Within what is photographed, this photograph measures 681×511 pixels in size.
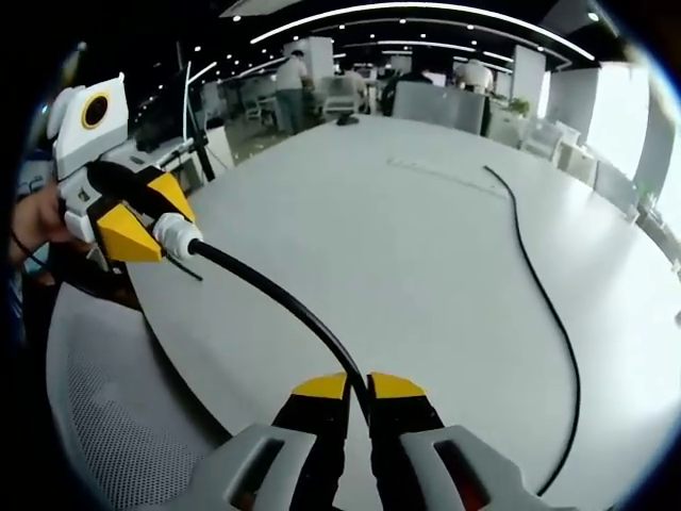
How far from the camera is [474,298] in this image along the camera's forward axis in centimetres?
24.1

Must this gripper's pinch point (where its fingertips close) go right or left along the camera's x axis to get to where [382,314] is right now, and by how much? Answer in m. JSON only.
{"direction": "right", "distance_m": 0.031}

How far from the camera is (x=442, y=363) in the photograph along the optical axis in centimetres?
19.4

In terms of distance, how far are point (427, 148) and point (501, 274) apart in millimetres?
501

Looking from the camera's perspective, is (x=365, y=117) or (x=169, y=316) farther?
(x=365, y=117)

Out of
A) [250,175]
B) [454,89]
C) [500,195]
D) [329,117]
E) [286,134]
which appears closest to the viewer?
[500,195]

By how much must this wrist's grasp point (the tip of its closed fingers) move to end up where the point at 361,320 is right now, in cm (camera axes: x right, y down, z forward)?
(0.8, -0.2, 10.9)

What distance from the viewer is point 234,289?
0.27 metres

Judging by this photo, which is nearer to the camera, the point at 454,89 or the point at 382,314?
the point at 382,314

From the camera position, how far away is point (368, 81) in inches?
104.06

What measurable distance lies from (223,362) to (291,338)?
0.08 meters

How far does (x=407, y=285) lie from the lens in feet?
0.86

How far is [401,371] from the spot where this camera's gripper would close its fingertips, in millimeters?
90

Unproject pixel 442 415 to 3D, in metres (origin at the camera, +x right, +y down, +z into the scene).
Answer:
(0.083, 0.137, 0.159)

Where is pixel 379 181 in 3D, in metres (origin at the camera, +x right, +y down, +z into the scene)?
(0.060, -0.173, 0.443)

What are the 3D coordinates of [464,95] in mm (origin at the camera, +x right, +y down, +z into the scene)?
(531, -790, 725)

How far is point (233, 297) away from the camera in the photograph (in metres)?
0.26

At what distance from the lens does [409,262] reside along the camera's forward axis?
28.7cm

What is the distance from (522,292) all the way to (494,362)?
4.65 inches

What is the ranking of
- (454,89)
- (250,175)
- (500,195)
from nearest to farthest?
1. (500,195)
2. (250,175)
3. (454,89)

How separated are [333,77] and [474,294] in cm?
323.2

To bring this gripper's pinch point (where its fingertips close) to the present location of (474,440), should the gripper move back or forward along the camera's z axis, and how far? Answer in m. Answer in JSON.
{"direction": "back", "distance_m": 0.081}

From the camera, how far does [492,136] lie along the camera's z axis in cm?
225.3

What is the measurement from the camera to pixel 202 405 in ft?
0.56

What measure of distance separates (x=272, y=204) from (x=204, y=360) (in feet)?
1.00

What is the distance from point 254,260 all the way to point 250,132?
483.5cm

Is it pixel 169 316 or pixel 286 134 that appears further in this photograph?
pixel 286 134
